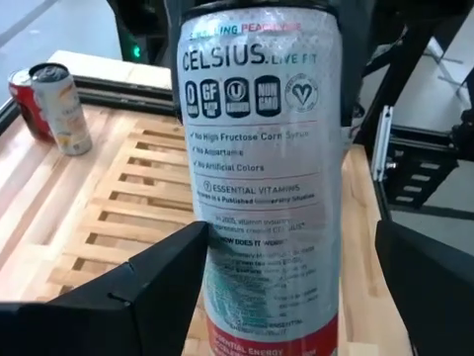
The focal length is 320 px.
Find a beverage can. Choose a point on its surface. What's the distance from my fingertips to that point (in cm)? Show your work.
Where the fingertips would meet: pixel (295, 236), depth ≈ 11.0 cm
Beverage can: pixel (56, 97), depth ≈ 49.5 cm
Forward = object depth - fingertip depth = 49.5 - 11.0 = 38.5 cm
Right of the fingertips ≈ -33.6 cm
Down from the fingertips ≈ -14.9 cm
Total distance = sqrt(forward^2 + right^2 + down^2) = sqrt(38.5^2 + (-33.6)^2 + (-14.9)^2) = 53.2 cm
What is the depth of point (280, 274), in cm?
10.6
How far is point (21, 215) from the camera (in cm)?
49.3
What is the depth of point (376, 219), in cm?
59.9
